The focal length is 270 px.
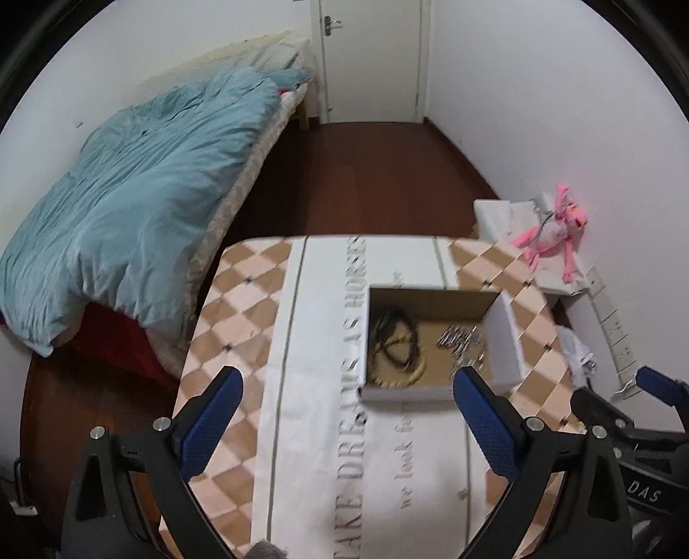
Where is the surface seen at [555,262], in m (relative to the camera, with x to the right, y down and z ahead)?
(0.739, -0.103, 0.712)

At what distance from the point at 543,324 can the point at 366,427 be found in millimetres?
315

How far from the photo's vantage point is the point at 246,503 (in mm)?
214

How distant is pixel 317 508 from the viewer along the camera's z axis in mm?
216

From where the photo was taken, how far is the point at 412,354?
29.5 cm

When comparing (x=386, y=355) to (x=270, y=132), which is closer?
(x=386, y=355)

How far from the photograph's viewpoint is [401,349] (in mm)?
326

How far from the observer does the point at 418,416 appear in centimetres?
27.6

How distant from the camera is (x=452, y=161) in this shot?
1.53 m

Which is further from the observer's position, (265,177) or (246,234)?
(265,177)

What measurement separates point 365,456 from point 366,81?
7.793 ft

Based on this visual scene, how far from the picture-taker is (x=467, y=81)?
3.557 feet

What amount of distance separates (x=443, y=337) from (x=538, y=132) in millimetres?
1021

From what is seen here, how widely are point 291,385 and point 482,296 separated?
261 millimetres

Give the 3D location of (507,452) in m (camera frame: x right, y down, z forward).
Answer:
(0.051, 0.051, 0.061)

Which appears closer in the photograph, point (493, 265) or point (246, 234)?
point (493, 265)

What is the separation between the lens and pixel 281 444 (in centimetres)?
26.1
